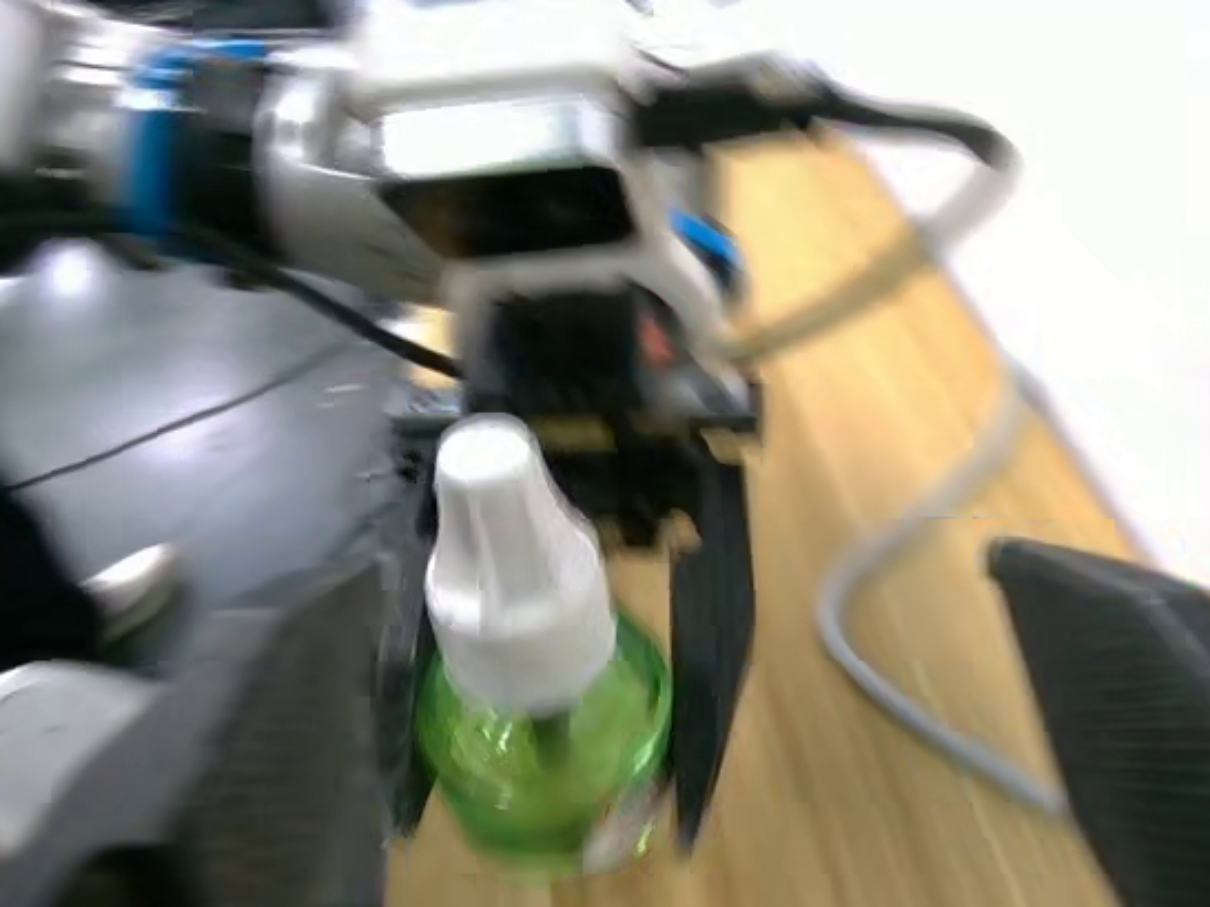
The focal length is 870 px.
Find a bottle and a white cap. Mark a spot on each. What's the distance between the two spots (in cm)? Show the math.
Bottle: pixel (546, 695), depth ≈ 12.2 cm
White cap: pixel (517, 584), depth ≈ 10.9 cm
Offset across the image ≈ 1.7 cm
Depth offset = 12.2 − 10.9 = 1.3 cm
Straight-line distance = √(offset across the image² + depth offset²) = √(1.7² + 1.3²) = 2.1 cm
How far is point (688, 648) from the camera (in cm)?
15.4
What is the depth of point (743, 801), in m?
0.293
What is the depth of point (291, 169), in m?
0.227
